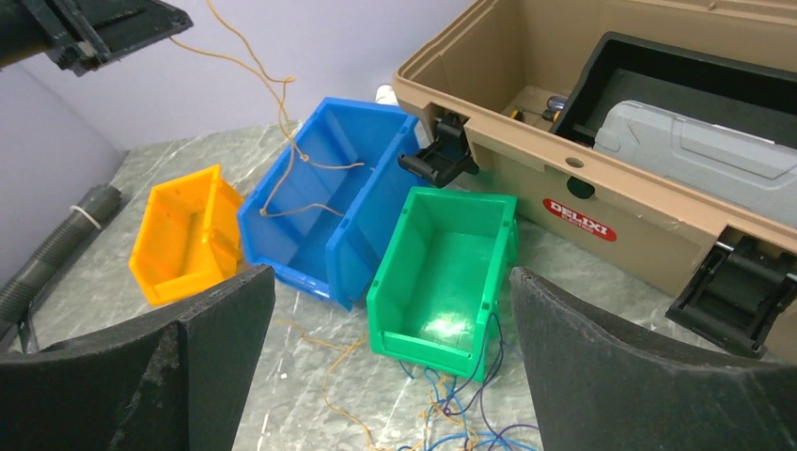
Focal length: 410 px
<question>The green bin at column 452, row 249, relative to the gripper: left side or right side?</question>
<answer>Right</answer>
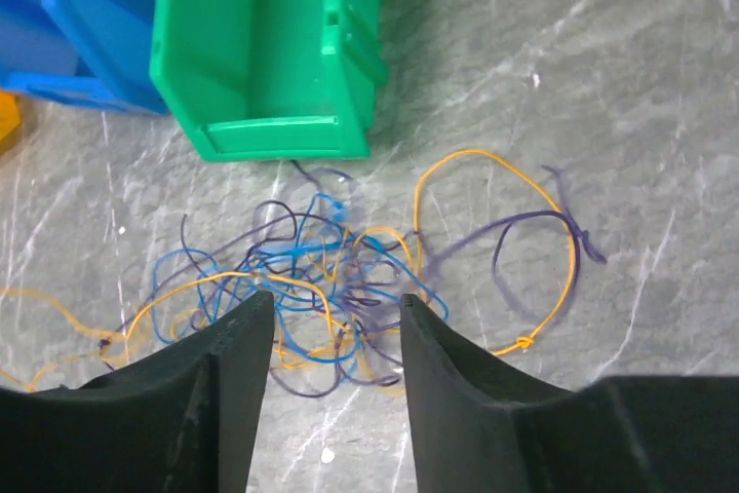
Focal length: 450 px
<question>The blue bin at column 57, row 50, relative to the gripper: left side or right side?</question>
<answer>Left</answer>
